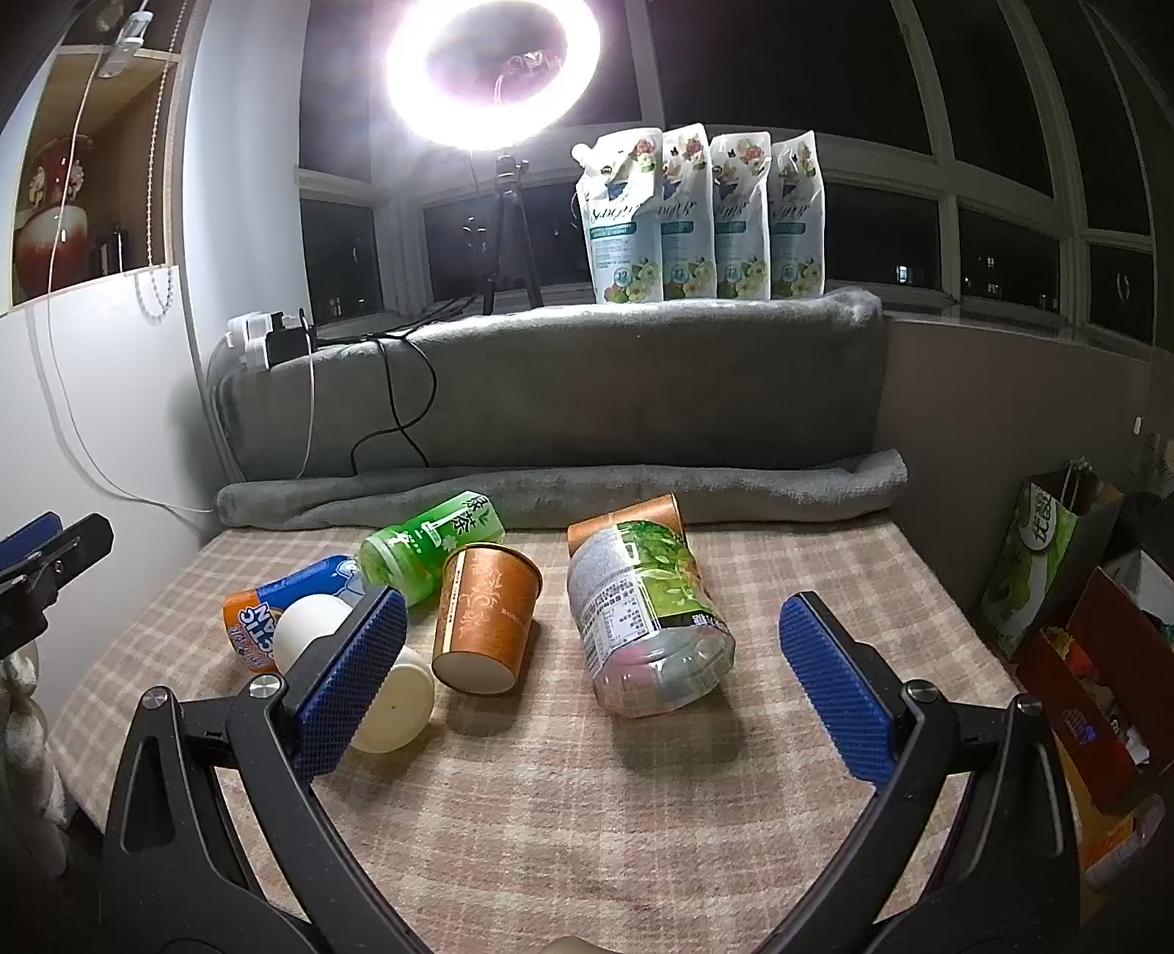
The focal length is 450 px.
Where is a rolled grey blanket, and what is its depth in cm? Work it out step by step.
Location: (557, 487)
Opposite edges: (561, 467), (563, 528)
Size in the image = √((563 - 561)² + (528 - 467)²) = 61 px
Physical size ≈ 5.7 cm
Depth = focal length × physical size / size in the image = 450 × 5.7 / 61 = 42.0 cm
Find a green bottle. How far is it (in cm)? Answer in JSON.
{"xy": [430, 535], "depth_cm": 34.0}
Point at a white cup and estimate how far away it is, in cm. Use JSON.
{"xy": [392, 696], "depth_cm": 20.1}
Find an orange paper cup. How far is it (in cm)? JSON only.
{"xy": [483, 624], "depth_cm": 24.6}
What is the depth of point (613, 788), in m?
0.187
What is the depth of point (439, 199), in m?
1.022
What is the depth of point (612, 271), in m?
0.489
